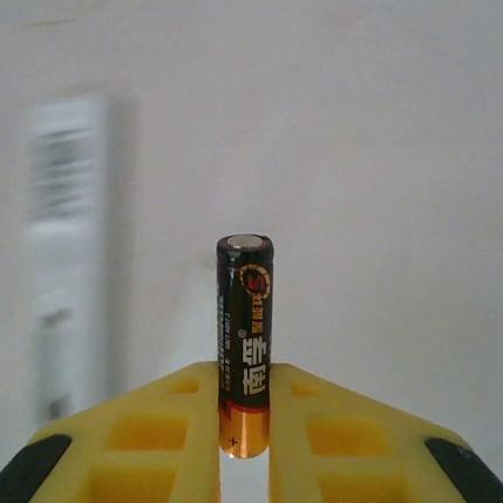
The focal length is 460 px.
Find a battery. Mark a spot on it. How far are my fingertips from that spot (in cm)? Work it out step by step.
Where the fingertips would meet: at (247, 386), depth ≈ 9.4 cm
Battery: at (246, 253), depth ≈ 7.8 cm
Ahead = object depth - fingertip depth = 7.8 - 9.4 = -1.6 cm
Right of the fingertips ≈ 0.0 cm
Down from the fingertips ≈ -2.8 cm
Distance = √(ahead² + right² + down²) = √((-1.6)² + 0.0² + (-2.8)²) = 3.2 cm
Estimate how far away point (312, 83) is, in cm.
18.7
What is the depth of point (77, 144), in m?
0.24
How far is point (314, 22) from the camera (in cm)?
18.7
